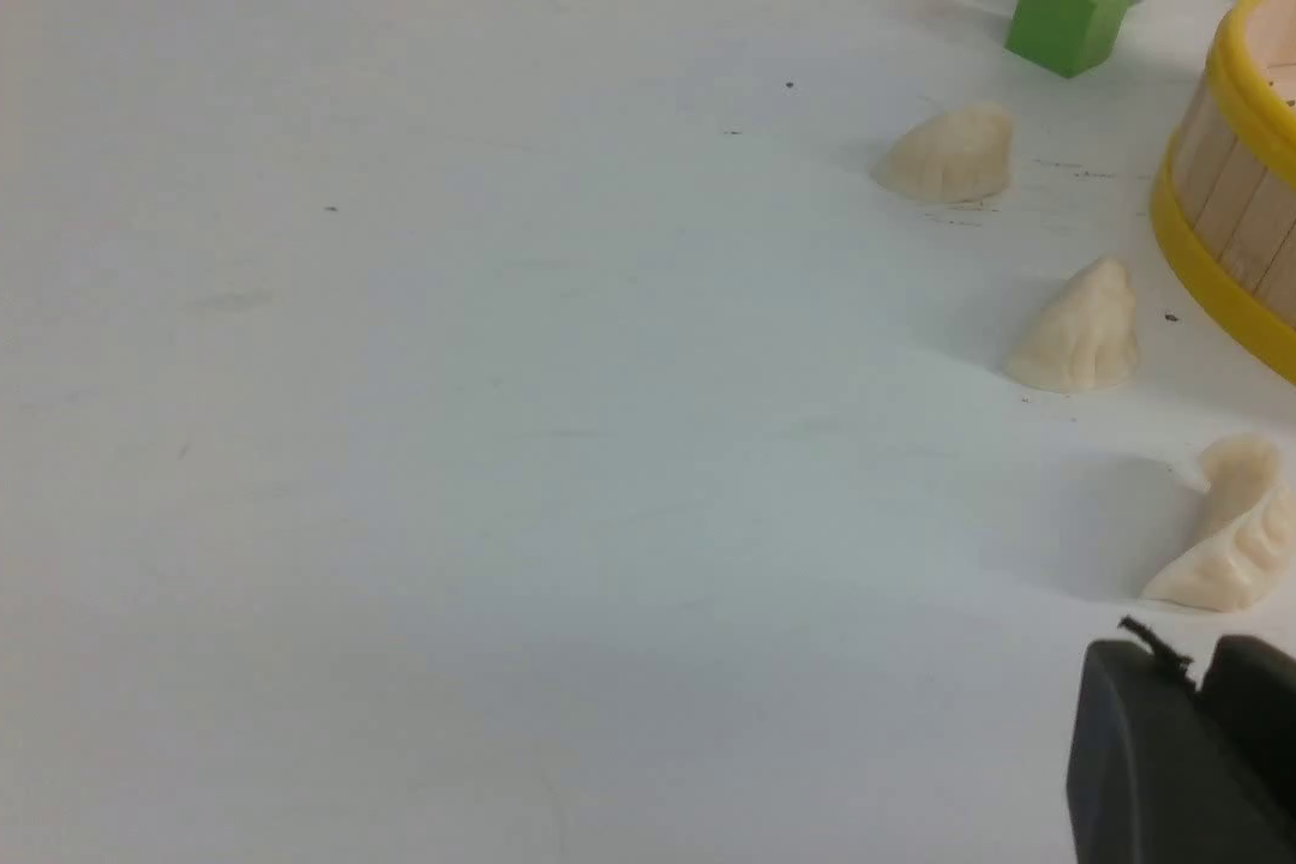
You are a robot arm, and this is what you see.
1. How wide does the hand have to open to take the dumpling @ (1074, 355)? [centimeters]
3.1 cm
